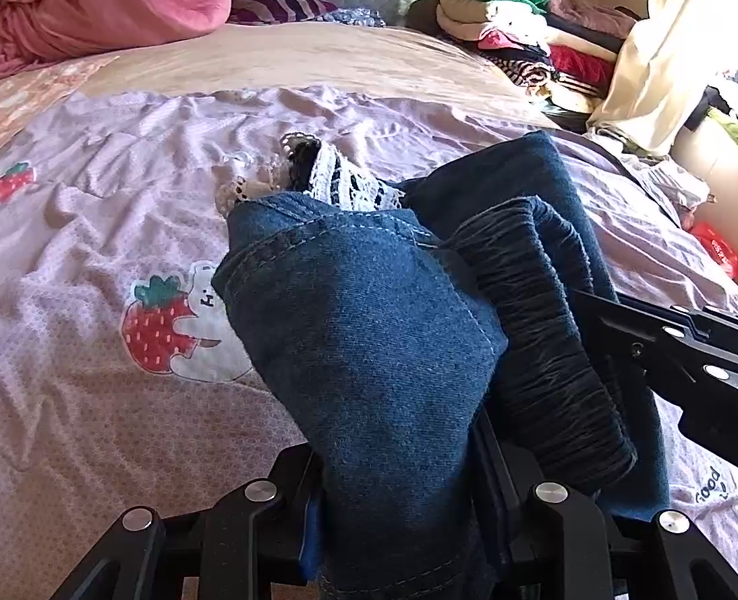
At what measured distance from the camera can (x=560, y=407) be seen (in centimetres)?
11.0

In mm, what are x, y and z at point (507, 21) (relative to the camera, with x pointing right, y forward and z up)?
(524, 1320, 1118)

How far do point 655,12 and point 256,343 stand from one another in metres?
2.197

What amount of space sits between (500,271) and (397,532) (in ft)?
0.249

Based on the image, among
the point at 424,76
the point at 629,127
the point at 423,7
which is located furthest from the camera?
the point at 423,7

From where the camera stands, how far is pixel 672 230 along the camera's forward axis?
0.444 m

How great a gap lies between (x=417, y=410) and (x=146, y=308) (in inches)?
8.06

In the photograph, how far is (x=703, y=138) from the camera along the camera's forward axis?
51.54 inches

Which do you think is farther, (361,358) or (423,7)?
(423,7)

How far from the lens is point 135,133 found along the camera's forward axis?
0.397 m

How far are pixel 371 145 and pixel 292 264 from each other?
0.409m

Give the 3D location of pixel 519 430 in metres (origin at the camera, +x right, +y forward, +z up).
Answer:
(0.044, 0.112, -0.038)

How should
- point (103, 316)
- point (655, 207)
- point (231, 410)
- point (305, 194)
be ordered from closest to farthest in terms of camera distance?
point (305, 194) → point (231, 410) → point (103, 316) → point (655, 207)

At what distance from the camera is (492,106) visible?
76.8 centimetres

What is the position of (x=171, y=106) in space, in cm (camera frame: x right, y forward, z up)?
(-26.7, 46.7, 25.6)

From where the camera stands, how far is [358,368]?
3.41 inches

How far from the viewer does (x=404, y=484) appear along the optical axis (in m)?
0.078

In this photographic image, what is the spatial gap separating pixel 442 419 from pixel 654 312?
101mm

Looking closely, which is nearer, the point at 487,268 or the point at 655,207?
the point at 487,268

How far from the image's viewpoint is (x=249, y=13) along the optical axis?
1.188 meters

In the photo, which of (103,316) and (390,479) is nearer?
(390,479)

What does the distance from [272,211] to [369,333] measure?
0.060m

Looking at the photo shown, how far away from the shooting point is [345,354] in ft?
0.288
